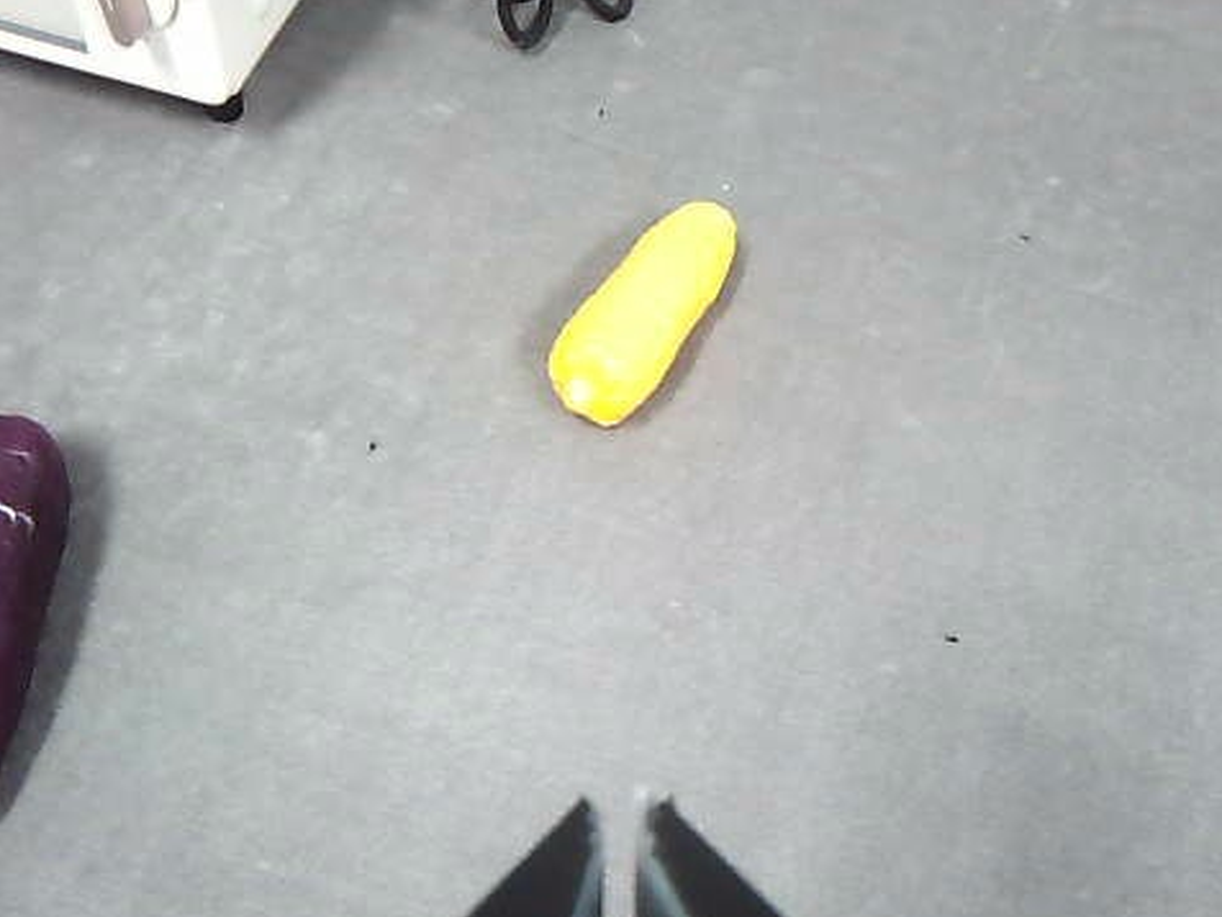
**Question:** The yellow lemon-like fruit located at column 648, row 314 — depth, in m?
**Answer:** 0.478

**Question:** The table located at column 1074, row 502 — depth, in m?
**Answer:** 0.509

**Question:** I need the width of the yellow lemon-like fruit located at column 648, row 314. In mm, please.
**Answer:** 43

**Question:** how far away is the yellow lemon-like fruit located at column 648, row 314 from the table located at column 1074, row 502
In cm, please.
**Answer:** 20.4

